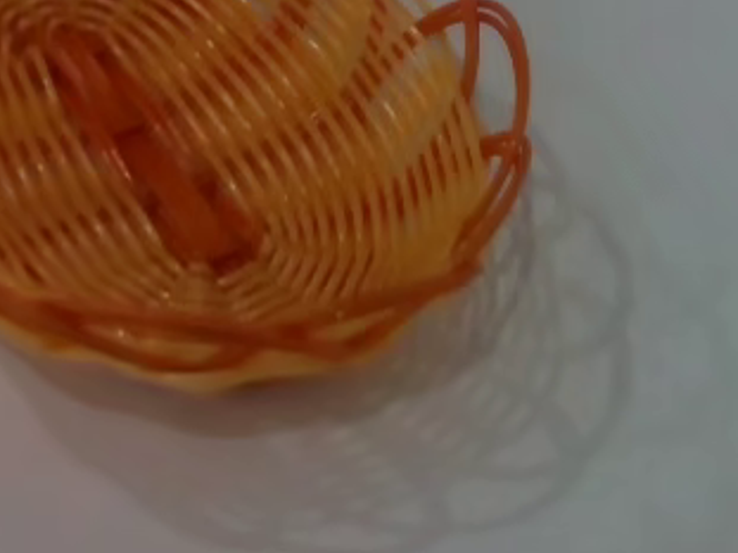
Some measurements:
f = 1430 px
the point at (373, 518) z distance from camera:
0.254 m
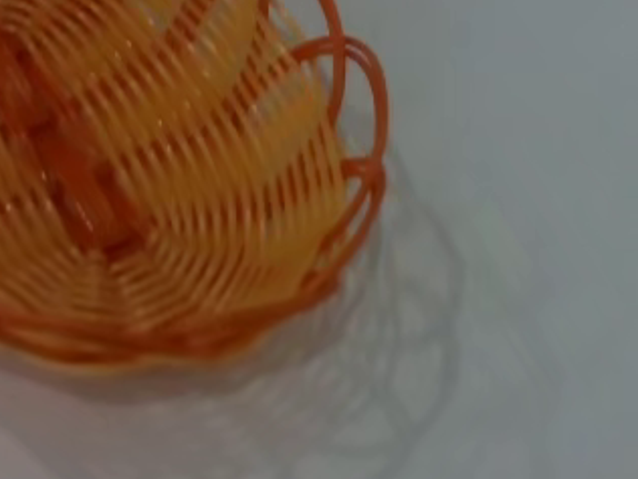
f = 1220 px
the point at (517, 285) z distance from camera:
0.294 m
